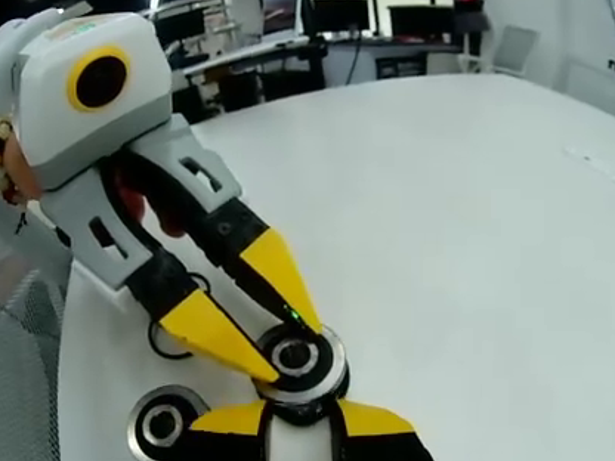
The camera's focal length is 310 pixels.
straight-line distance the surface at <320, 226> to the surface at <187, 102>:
381.1 cm
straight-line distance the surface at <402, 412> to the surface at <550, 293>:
12.0 cm
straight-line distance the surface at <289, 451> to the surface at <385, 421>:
4.9 cm
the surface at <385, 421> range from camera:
8.3 cm
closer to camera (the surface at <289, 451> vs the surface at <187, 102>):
the surface at <289, 451>
